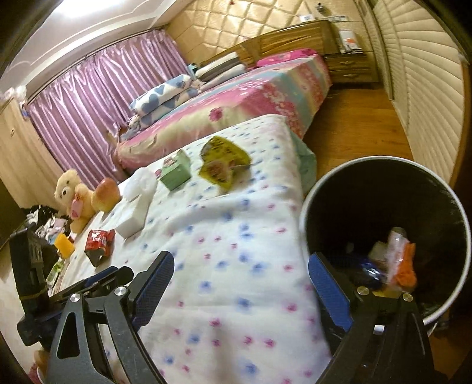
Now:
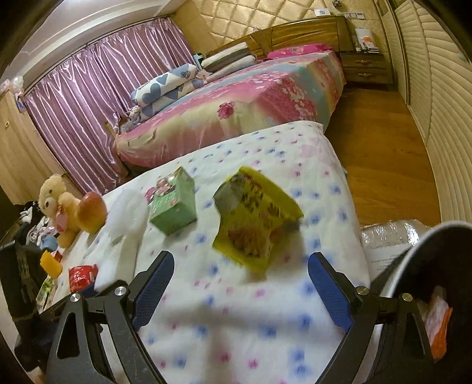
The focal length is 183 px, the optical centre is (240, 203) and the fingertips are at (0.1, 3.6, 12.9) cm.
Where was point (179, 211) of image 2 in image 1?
[180, 171]
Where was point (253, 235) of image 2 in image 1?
[220, 167]
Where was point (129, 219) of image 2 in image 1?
[143, 185]
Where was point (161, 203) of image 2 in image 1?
[167, 169]
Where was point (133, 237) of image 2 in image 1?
[146, 196]
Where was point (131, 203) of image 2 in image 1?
[144, 177]
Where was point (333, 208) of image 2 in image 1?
[272, 155]
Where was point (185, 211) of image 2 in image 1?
[184, 171]
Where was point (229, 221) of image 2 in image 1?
[207, 159]
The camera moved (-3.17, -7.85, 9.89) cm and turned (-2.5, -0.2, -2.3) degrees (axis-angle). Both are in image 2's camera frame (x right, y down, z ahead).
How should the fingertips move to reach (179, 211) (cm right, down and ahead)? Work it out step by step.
Same point in image 1: (180, 171)
Lens distortion: small
With the camera's turn undone = (180, 171) rotated by (2.5, 0.2, 2.3) degrees = (182, 160)
Disparity in y = 160 - 211 = -51 px
Pixels from centre = 160 - 203 = -43 px
Depth = (focal length * move down - pixels from centre * move ahead) / disparity = (183 * (-7.85) - (-43) * 9.89) / (-51) = (-1436.55 - (-425.27)) / (-51) = -1011.28 / (-51) = 19.8 cm
Right of the camera: about -6.8 cm
Down from the camera: about 0.9 cm
From the fingertips = (right, down, depth) - fingertips = (-6.8, 0.9, 19.8) - (0.1, 3.6, 12.9) = (-6.9, -2.7, 6.9) cm
Between the fingers? no
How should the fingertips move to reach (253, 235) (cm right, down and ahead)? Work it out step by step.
Same point in image 1: (220, 167)
Lens distortion: small
With the camera's turn undone = (220, 167) rotated by (2.5, 0.2, 2.3) degrees = (222, 158)
Disparity in y = 158 - 235 = -77 px
Pixels from centre = 158 - 203 = -45 px
Depth = (focal length * move down - pixels from centre * move ahead) / disparity = (183 * (-7.85) - (-45) * 9.89) / (-77) = (-1436.55 - (-445.05)) / (-77) = -991.5 / (-77) = 12.9 cm
Right of the camera = (x - centre x) * depth / focal length = (253 - 240) * 12.9 / 183 = 0.9 cm
Down from the camera = (y - centre y) * depth / focal length = (235 - 203) * 12.9 / 183 = 2.3 cm
From the fingertips = (right, down, depth) - fingertips = (0.9, 2.3, 12.9) - (0.1, 3.6, 12.9) = (0.8, -1.3, 0.0) cm
Between the fingers? maybe
